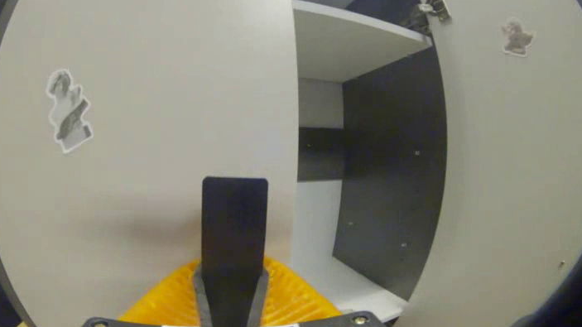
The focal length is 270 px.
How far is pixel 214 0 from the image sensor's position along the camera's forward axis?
180 millimetres

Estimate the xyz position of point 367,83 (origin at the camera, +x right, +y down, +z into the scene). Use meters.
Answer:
(0.151, -0.163, 0.467)

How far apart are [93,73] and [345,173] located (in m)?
0.48

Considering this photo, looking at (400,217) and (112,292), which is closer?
(112,292)

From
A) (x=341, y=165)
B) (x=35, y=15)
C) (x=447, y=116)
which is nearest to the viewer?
(x=35, y=15)

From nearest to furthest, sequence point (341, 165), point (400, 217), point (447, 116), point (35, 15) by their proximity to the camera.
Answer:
point (35, 15), point (447, 116), point (400, 217), point (341, 165)

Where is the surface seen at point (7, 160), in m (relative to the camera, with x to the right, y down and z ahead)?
(-0.235, 0.009, 0.128)

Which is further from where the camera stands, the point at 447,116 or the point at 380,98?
the point at 380,98

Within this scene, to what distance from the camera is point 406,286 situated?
0.35m

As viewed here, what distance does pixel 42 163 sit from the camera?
0.465 ft

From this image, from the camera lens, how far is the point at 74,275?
0.15 metres

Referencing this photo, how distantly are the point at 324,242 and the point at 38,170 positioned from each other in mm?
513

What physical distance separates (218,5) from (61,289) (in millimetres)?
330

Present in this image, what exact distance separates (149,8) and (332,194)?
1.561 feet

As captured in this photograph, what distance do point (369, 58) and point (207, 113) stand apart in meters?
0.32

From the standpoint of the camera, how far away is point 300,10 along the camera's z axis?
238 mm

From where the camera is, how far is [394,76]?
399 mm

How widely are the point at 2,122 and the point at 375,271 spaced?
577mm

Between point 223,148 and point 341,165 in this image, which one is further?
point 341,165

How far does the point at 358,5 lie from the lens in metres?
0.44

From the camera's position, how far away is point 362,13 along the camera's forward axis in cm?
43.6

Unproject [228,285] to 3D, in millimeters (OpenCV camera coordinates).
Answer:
(-31, 82, 137)

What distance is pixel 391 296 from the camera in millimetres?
383
